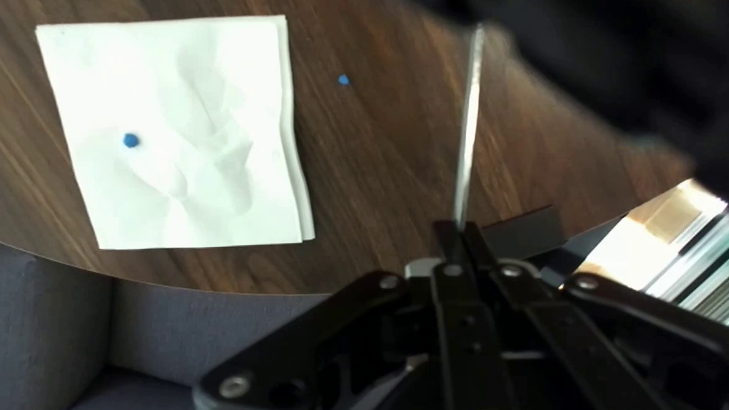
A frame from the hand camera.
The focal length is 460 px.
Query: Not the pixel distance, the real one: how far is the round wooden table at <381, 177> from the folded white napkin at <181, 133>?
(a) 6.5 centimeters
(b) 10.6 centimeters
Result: b
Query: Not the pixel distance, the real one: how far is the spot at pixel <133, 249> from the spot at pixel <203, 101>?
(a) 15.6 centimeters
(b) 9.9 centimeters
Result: b
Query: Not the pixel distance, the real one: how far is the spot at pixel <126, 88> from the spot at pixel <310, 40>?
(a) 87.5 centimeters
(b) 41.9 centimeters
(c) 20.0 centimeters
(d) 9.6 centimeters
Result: d
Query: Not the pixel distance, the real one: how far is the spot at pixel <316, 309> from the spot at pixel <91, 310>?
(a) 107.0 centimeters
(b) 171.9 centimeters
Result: a
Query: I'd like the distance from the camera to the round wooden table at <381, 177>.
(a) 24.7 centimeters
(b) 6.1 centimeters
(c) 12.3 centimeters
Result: a
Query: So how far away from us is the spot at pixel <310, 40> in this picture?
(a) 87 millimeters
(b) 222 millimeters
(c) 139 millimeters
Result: b
